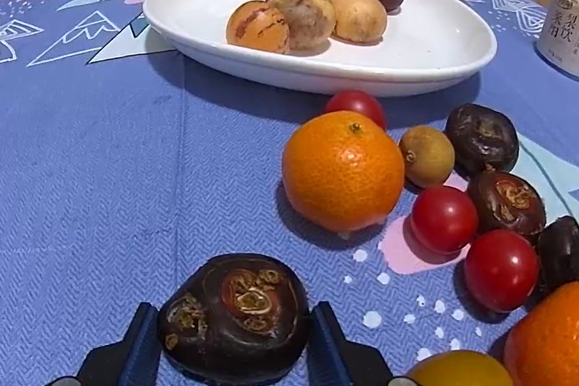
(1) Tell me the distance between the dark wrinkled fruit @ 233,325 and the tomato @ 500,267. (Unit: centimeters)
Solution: 9.3 centimeters
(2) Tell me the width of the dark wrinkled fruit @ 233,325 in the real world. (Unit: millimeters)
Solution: 42 millimeters
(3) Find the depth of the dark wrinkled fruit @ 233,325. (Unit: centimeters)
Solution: 10.8 centimeters
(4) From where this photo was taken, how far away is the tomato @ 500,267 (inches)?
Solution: 4.4 inches
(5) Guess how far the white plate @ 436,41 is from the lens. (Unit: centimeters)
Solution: 25.4 centimeters
